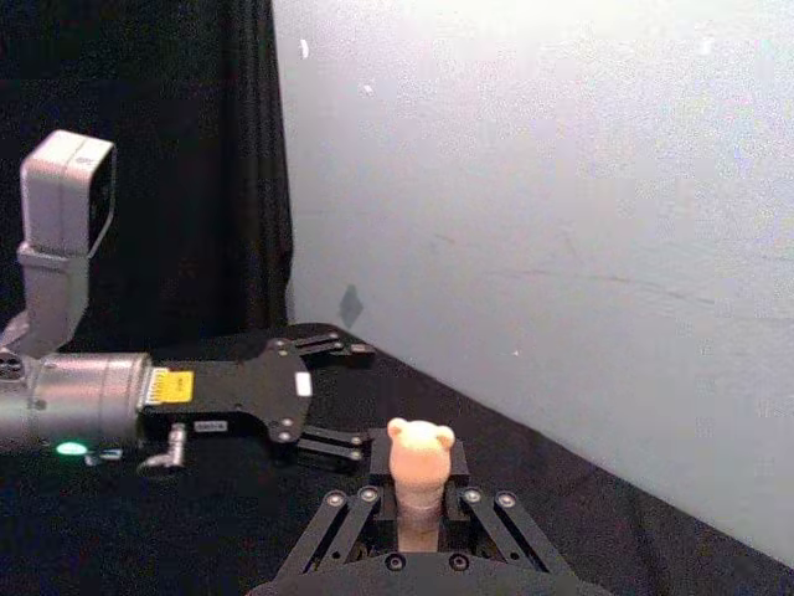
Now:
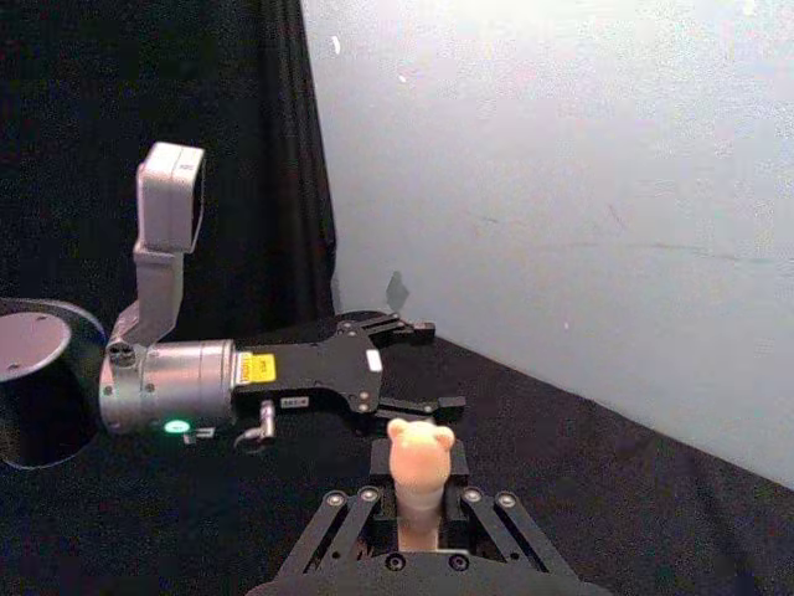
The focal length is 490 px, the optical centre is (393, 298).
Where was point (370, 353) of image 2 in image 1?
[300, 375]
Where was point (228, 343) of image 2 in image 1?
[141, 357]
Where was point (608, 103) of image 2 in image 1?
[569, 131]
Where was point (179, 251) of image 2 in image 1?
[74, 254]
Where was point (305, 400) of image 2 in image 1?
[223, 424]
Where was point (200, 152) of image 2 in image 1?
[108, 145]
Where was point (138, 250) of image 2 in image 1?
[24, 250]
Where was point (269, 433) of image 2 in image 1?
[177, 461]
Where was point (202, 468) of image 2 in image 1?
[116, 489]
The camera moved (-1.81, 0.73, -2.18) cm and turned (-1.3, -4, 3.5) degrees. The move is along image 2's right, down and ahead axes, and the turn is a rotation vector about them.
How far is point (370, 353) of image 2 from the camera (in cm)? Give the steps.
In image 1: (300, 375)
Lens distortion: small
With the camera's turn undone = (300, 375) rotated by (1.3, 4, -3.5) degrees = (340, 367)
Disparity in x = 340 − 370 = -30 px
Pixels from centre = 340 − 393 = -53 px
Depth = (focal length × move right − pixels from centre × move ahead) ÷ disparity = (490 × (-1.81) − (-53) × (-2.18)) ÷ (-30) = (-886.9 − 115.54) ÷ (-30) = -1002.44 ÷ (-30) = 33.4 cm
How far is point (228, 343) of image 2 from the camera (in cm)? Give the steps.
In image 1: (141, 357)
Lens distortion: small
With the camera's turn undone = (141, 357) rotated by (1.3, 4, -3.5) degrees = (187, 358)
Disparity in x = 187 − 228 = -41 px
Pixels from centre = 187 − 393 = -206 px
Depth = (focal length × move right − pixels from centre × move ahead) ÷ disparity = (490 × (-1.81) − (-206) × (-2.18)) ÷ (-41) = (-886.9 − 449.08) ÷ (-41) = -1335.98 ÷ (-41) = 32.6 cm
